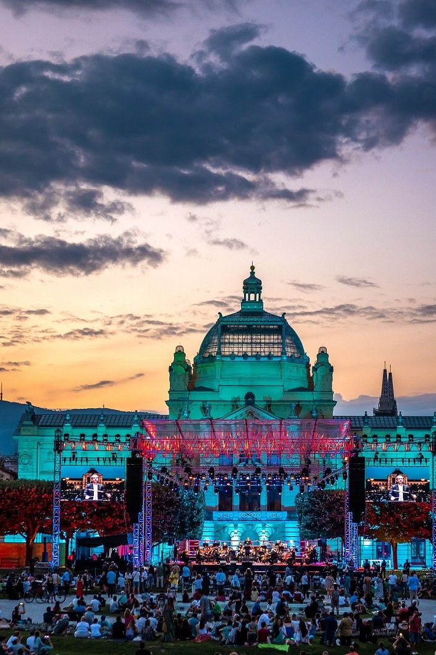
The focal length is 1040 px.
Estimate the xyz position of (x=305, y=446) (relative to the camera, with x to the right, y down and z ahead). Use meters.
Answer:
(5.30, 7.22, 62.47)

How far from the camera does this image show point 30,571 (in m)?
60.3

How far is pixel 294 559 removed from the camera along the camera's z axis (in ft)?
218

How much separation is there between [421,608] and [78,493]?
2558 centimetres

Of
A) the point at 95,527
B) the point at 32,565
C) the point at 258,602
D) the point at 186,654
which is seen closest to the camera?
the point at 186,654

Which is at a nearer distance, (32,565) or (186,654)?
(186,654)

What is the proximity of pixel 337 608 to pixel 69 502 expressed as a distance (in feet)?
115

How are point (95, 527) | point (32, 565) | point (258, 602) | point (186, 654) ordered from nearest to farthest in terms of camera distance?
1. point (186, 654)
2. point (258, 602)
3. point (32, 565)
4. point (95, 527)

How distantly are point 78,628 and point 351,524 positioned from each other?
1314 inches

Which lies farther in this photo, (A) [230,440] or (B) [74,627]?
(A) [230,440]

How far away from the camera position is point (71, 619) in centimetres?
3983

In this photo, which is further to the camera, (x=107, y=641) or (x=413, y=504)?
(x=413, y=504)

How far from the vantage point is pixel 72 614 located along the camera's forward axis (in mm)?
40174

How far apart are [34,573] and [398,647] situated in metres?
35.4

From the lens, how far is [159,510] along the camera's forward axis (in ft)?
259

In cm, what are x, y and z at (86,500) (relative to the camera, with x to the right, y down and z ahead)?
(-877, 1160, 6936)

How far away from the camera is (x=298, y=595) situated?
1796 inches

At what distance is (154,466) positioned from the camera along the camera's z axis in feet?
256

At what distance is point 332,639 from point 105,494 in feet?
110

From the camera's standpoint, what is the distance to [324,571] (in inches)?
2367

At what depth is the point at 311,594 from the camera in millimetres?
48439

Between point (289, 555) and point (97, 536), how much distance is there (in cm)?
1621

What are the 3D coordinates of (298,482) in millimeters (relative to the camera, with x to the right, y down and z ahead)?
(5363, 10394, 68986)
